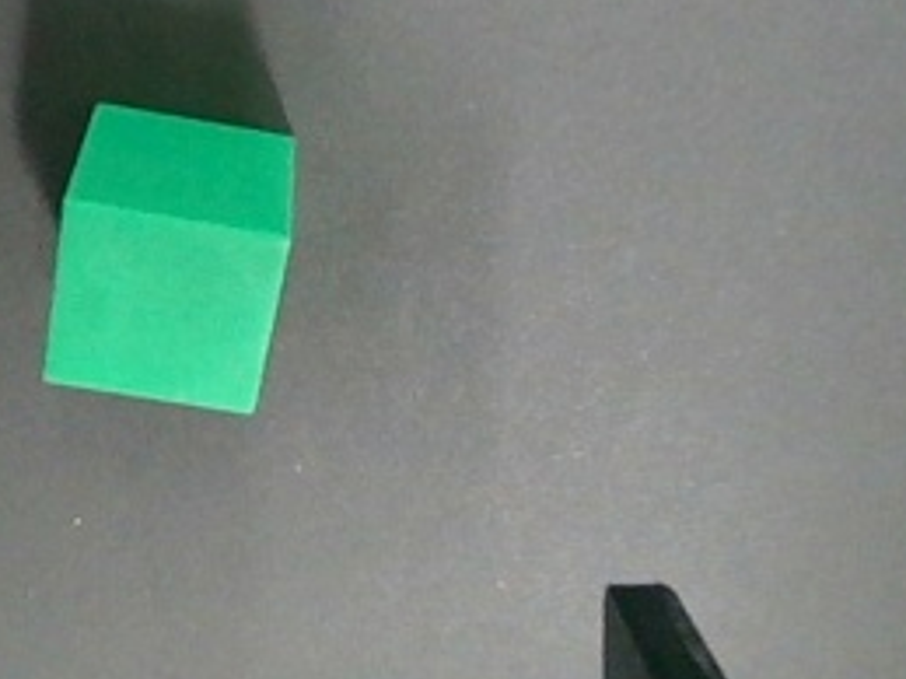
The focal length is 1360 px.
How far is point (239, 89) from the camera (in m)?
0.227
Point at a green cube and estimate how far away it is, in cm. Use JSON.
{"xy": [183, 204], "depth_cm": 20.7}
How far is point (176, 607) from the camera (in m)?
0.282
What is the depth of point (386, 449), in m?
0.261
